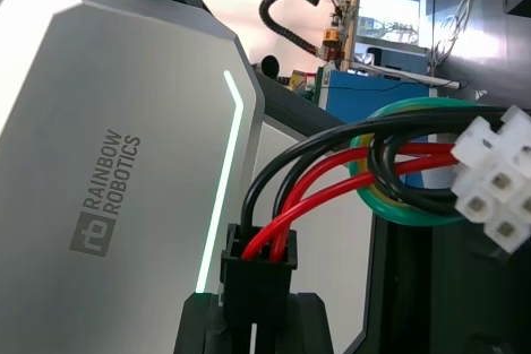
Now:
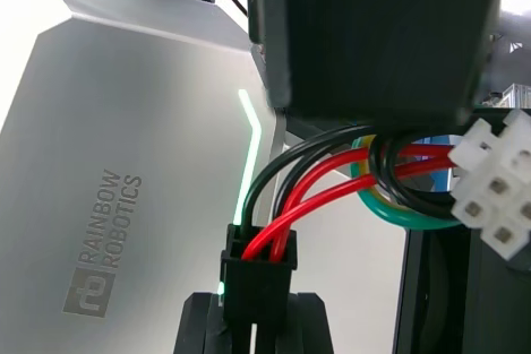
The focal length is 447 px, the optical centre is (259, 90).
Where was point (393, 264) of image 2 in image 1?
[362, 234]
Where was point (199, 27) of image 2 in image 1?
[189, 21]
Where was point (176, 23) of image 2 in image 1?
[169, 16]
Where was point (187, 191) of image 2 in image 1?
[179, 153]
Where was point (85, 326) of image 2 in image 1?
[87, 265]
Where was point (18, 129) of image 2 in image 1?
[34, 91]
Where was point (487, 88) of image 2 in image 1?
hidden
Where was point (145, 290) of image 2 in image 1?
[141, 236]
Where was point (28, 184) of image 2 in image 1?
[41, 138]
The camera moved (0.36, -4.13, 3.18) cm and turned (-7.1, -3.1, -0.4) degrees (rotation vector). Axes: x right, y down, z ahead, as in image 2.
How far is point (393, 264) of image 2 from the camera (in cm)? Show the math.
In image 1: (362, 234)
Lens distortion: small
Without the rotation = (362, 234) rotated by (7.1, 3.1, 0.4) degrees = (383, 177)
Shift in y = 177 - 264 = -87 px
Pixels from centre = 177 - 90 = 87 px
Depth = (focal length * move down - pixels from centre * move ahead) / shift = (447 * (-4.13) - 87 * 3.18) / (-87) = (-1846.11 - 276.66) / (-87) = -2122.77 / (-87) = 24.4 cm
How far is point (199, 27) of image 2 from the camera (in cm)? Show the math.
In image 1: (189, 21)
Lens distortion: small
Without the rotation = (189, 21) rotated by (7.1, 3.1, 0.4) degrees = (213, -37)
Shift in y = -37 - 27 = -64 px
Pixels from centre = -37 - 90 = -127 px
Depth = (focal length * move down - pixels from centre * move ahead) / shift = (447 * (-4.13) - (-127) * 3.18) / (-64) = (-1846.11 - (-403.86)) / (-64) = -1442.25 / (-64) = 22.5 cm
